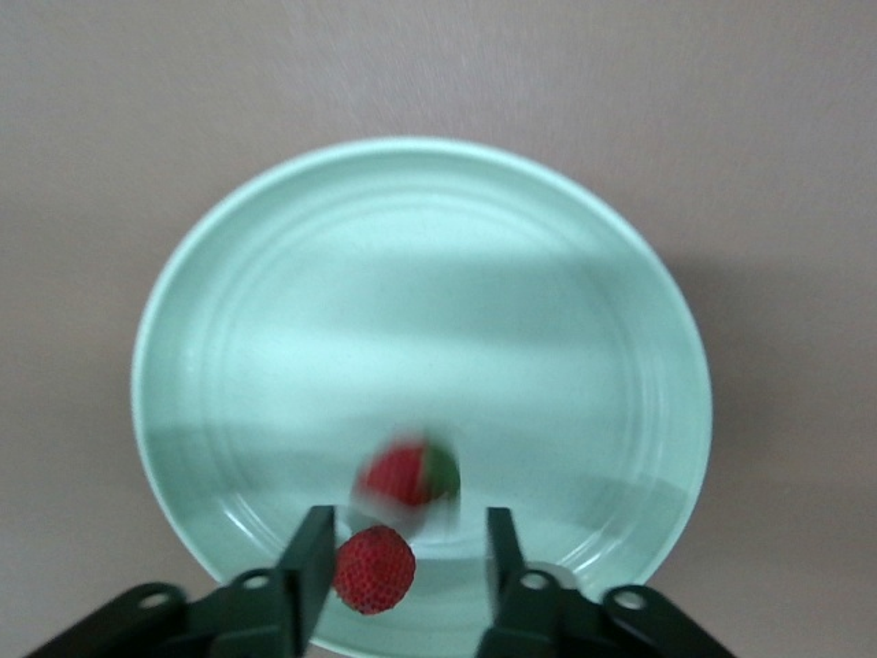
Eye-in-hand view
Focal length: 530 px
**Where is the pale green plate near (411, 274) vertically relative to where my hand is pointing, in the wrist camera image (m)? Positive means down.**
-0.081

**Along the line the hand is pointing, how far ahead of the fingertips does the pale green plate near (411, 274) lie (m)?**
0.031

